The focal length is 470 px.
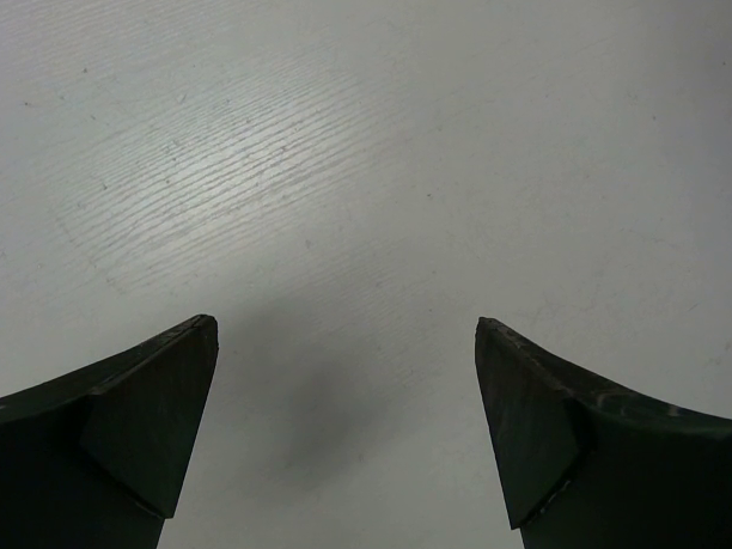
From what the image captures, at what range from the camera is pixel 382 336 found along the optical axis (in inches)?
12.78

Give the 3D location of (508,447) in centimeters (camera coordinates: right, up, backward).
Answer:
(3.5, -4.2, -11.4)

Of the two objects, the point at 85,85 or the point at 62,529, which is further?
the point at 85,85

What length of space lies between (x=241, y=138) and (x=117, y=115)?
7.2 centimetres

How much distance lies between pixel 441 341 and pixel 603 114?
0.698 ft

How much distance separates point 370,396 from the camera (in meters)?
0.33

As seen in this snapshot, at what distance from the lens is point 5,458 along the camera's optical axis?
0.06 m

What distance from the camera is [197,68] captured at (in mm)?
283

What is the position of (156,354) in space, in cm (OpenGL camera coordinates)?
(-4.8, -1.8, -10.7)

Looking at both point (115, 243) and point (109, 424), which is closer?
point (109, 424)

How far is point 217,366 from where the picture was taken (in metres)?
0.30

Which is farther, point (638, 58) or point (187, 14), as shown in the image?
point (638, 58)

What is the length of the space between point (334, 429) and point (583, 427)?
264 mm

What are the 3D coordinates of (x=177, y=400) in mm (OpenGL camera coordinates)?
(-48, -32, -118)

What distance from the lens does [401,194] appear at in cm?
32.1

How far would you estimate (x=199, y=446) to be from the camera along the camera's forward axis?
29.9 centimetres

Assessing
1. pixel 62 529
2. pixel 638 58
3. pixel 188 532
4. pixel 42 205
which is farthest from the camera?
pixel 638 58

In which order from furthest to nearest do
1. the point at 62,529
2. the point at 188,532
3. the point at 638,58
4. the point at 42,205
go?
the point at 638,58
the point at 188,532
the point at 42,205
the point at 62,529

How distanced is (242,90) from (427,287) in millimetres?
177

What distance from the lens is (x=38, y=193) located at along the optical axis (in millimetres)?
266

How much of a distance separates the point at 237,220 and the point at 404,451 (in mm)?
198

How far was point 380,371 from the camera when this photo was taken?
0.33m

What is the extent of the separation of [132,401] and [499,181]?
0.976 ft
